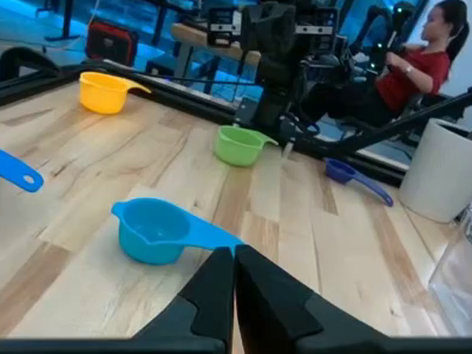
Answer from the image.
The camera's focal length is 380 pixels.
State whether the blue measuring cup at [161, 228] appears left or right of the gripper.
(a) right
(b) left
b
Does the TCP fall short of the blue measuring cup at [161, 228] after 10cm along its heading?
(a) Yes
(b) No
a
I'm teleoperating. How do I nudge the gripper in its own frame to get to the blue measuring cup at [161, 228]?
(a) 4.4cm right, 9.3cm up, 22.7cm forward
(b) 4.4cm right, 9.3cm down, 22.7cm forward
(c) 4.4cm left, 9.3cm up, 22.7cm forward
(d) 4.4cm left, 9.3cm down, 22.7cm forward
d
